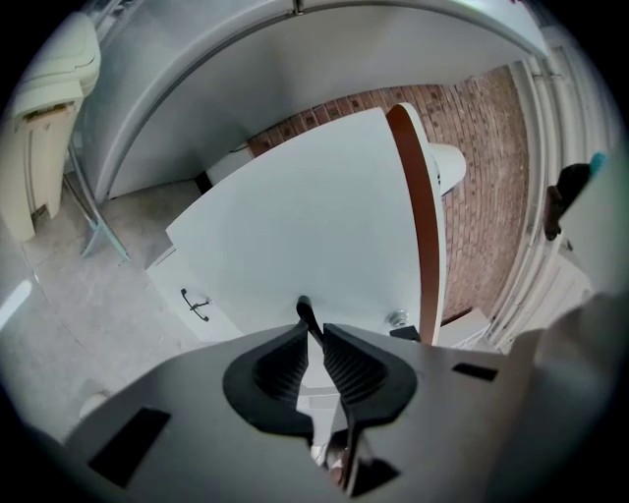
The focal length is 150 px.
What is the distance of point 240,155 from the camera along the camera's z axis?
0.627 meters

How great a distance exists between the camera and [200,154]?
44.1cm

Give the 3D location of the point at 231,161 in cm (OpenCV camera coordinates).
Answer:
(-42.5, -45.7, 63.4)

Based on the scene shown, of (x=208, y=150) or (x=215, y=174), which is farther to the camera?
(x=215, y=174)

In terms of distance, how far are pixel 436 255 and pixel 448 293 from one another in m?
1.493

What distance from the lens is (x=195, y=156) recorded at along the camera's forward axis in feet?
1.414

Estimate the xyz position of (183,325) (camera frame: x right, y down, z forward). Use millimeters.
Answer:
(-467, 266, 392)

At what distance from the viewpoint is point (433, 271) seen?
8.17 inches

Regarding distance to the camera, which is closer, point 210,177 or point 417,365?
point 417,365

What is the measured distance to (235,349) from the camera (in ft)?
0.205

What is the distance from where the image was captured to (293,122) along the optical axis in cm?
58.4

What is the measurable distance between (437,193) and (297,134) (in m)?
0.718

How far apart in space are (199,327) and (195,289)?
0.652ft

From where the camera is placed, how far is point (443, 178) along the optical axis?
13.41 inches

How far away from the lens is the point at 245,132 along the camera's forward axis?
0.484m

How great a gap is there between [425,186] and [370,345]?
20.4 cm

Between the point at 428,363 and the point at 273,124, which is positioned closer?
the point at 428,363
